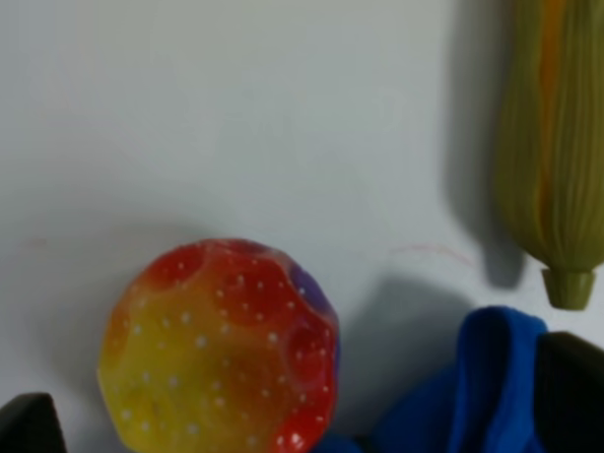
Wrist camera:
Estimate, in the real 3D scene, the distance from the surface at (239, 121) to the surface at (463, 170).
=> The distance is about 8 centimeters.
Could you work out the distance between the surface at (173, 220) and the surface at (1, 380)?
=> About 7 centimeters, straight-line.
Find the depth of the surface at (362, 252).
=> About 21 centimeters.
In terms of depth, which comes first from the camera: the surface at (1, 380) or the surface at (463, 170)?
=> Closer: the surface at (1, 380)
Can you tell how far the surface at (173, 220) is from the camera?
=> Roughly 20 centimeters.
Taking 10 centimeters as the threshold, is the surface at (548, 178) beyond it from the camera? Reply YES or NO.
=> YES
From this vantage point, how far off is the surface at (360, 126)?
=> Depth: 21 centimeters.
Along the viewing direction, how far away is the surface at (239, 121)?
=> Roughly 20 centimeters from the viewpoint.
